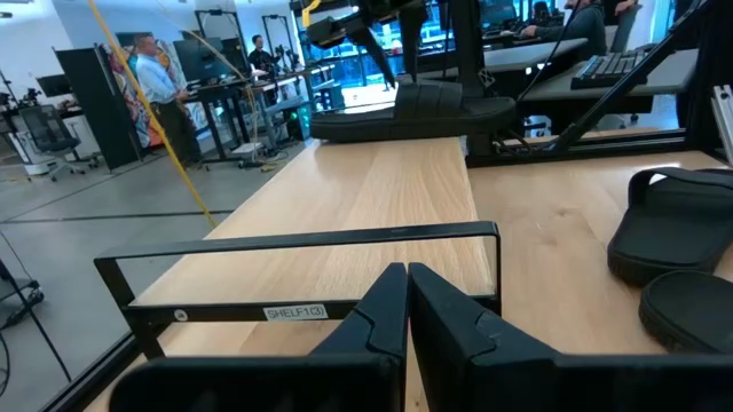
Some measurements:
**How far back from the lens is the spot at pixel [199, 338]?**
15.9 inches.

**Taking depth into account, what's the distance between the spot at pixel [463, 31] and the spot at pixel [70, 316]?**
99.4 inches.

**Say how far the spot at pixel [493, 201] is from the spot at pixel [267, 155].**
163.7 inches.

